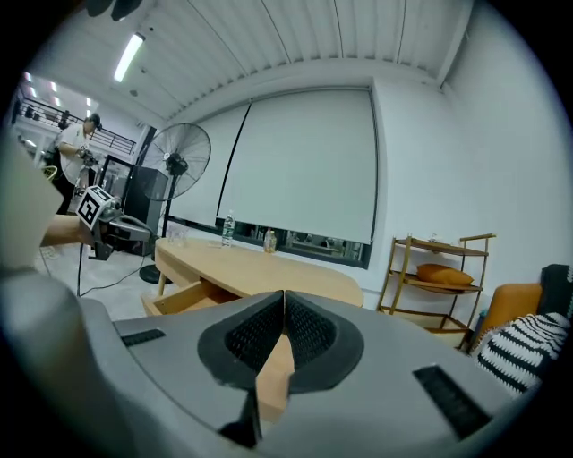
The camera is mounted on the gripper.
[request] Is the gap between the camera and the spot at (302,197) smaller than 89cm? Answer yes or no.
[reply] No
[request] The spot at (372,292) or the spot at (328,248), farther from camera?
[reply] The spot at (328,248)
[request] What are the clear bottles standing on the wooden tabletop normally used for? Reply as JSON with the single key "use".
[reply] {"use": "holding liquids"}
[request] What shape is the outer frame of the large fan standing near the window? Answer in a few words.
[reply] Round, like a circle
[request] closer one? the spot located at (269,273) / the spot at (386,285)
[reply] The spot located at (269,273)
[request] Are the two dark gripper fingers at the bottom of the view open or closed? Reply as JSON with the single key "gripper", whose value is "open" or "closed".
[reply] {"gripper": "closed"}
